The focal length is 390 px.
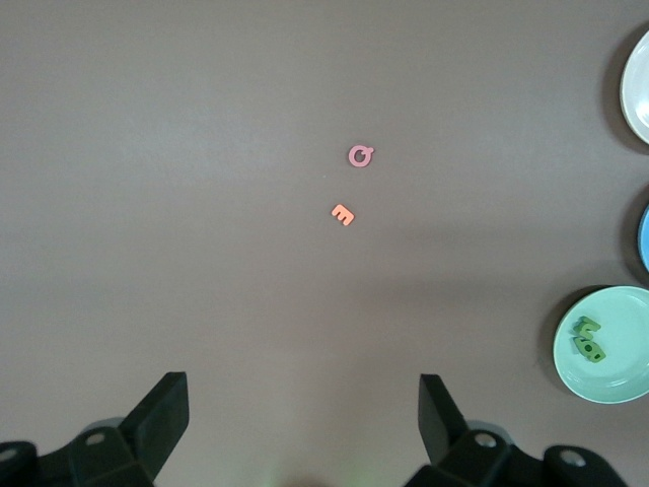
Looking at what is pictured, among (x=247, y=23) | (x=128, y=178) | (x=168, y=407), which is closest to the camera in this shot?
(x=168, y=407)

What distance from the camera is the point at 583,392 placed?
2.101 feet

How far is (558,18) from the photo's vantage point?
56.6 cm

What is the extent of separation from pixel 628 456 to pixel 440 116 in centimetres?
66.8

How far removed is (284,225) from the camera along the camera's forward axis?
622mm

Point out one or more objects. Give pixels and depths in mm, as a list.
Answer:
- green plate [624,376]: 651 mm

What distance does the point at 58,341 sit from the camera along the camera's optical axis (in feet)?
2.168

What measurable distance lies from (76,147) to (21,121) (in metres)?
0.090

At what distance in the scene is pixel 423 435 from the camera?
144 millimetres

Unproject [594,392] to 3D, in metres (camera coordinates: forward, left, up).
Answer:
(0.644, -0.442, -0.239)

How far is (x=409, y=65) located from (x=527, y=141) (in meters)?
0.214

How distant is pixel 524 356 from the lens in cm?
65.3

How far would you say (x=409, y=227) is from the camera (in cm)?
61.9

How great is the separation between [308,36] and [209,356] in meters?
0.531

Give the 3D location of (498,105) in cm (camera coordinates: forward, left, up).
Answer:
(58.7, -25.7, 21.5)

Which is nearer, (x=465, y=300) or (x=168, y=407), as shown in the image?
(x=168, y=407)

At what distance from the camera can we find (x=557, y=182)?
605mm
